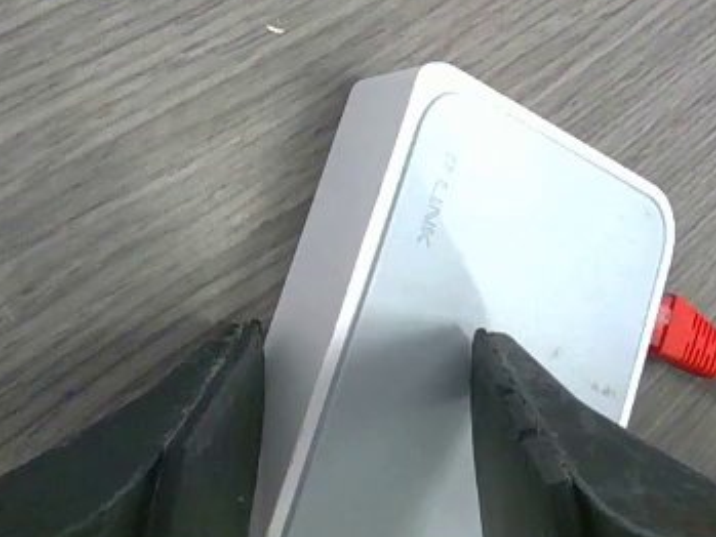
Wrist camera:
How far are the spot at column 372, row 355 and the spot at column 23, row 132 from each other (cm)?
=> Close to 6 cm.
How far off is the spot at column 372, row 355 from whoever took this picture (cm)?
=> Approximately 14 cm.
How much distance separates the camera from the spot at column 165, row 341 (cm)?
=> 15 cm from the camera.
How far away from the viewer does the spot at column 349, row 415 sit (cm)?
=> Estimated at 14 cm.
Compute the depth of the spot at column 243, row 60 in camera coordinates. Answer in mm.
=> Approximately 150 mm.
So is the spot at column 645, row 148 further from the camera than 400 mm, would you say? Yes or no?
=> No.
